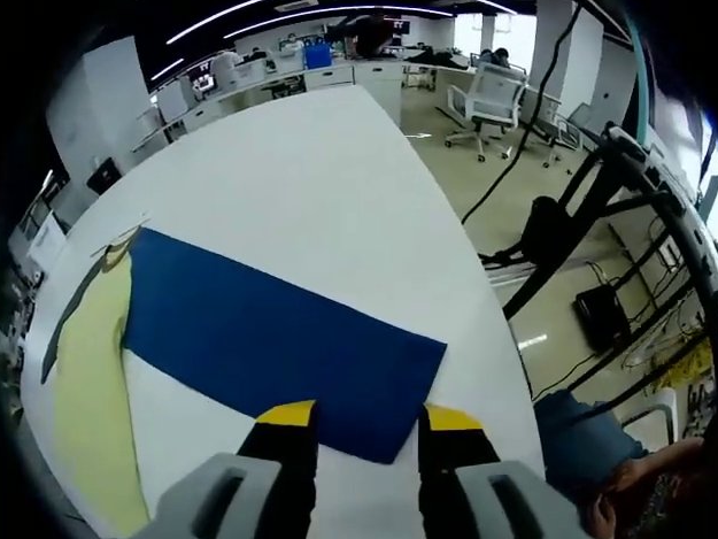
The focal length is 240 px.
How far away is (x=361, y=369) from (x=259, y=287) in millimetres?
109

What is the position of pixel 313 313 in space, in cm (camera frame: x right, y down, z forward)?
(-3.4, 3.2, 17.6)

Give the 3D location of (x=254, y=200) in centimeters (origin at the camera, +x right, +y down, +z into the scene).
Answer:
(-13.3, -9.0, 28.1)

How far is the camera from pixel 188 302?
188 millimetres

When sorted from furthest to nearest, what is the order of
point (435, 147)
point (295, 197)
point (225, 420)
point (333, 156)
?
point (435, 147)
point (333, 156)
point (295, 197)
point (225, 420)

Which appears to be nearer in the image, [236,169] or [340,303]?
[340,303]

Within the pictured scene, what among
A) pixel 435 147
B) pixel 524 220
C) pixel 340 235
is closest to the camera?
pixel 340 235

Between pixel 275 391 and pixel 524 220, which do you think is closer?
pixel 275 391

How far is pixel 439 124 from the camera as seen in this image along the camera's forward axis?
2.261m

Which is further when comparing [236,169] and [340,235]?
[236,169]

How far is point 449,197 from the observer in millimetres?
1438

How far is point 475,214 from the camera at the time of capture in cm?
133.3

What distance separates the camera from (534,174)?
1.661m

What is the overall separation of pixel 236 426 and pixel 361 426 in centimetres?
9.0

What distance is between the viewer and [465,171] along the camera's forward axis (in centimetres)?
161.5

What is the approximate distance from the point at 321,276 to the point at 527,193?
193.2cm

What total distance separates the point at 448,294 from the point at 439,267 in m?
0.027

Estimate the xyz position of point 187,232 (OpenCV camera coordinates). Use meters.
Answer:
(-0.228, -0.055, 0.264)

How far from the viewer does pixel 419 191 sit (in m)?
0.261

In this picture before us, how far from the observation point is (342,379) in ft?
0.477

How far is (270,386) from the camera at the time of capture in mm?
144

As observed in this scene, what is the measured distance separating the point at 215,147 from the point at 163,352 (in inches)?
19.97

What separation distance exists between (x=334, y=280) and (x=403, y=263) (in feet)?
0.193
